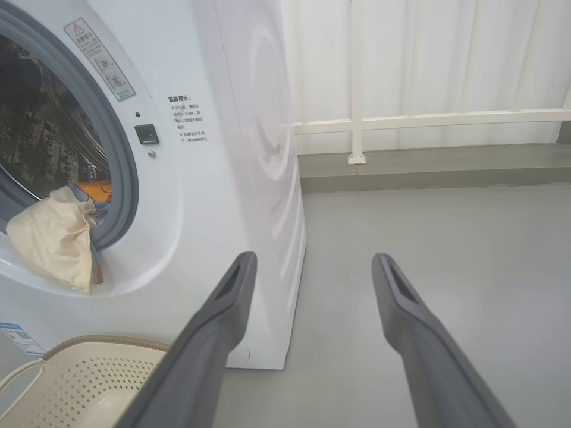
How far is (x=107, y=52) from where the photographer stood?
0.317 m

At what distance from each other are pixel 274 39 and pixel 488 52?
0.966m

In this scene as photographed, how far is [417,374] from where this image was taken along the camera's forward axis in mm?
67

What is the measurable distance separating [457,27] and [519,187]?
2.054 feet

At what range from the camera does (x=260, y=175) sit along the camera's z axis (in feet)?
1.454

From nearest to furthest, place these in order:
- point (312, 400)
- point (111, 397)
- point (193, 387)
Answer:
point (193, 387), point (312, 400), point (111, 397)

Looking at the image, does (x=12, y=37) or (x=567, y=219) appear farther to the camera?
(x=567, y=219)

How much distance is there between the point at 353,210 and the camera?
1081mm

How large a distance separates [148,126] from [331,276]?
0.583 meters

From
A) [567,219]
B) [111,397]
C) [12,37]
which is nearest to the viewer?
[12,37]

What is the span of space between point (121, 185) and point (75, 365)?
1.284 feet

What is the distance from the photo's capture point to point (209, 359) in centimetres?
6.7

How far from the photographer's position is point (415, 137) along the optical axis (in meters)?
1.315

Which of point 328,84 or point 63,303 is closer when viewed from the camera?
point 63,303

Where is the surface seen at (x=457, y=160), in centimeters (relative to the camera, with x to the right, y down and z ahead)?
(71.1, -22.2, 117.4)

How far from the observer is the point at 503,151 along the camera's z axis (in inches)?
47.19

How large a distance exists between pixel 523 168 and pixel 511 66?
14.96 inches

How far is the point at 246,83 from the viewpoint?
15.18 inches

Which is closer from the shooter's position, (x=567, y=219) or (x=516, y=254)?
(x=516, y=254)

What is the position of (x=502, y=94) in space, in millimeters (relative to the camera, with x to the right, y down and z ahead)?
(840, -466, 1091)

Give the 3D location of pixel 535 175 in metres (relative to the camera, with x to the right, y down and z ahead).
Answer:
(0.947, -0.151, 1.041)

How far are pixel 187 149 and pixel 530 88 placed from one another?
1.332 metres

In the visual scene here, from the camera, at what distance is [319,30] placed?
110.8 centimetres
